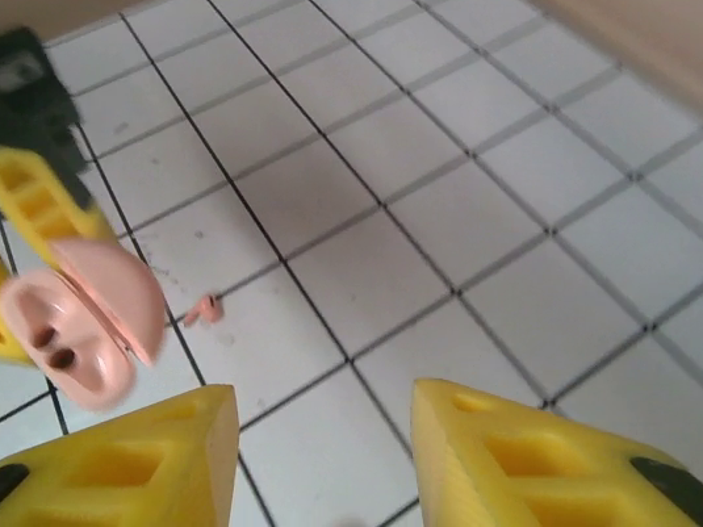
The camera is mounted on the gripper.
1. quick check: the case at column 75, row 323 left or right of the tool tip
left
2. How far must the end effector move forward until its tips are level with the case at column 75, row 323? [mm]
around 56 millimeters
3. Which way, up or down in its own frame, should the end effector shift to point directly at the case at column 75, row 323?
down
